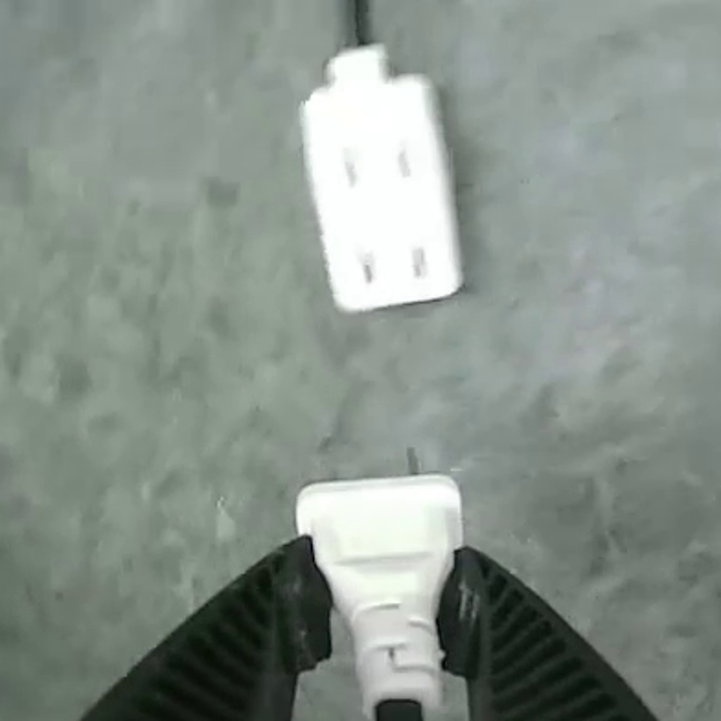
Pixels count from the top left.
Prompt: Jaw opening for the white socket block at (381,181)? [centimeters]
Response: Around 3.5 cm across.

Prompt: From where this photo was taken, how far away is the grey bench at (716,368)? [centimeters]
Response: Close to 24.1 cm.

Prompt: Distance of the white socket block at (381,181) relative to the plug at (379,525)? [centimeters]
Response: approx 10.5 cm

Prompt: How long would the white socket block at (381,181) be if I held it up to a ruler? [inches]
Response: 2.4 in or so.

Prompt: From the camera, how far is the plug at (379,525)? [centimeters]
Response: The depth is 13.1 cm.

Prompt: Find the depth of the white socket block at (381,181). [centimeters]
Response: About 20.4 cm.

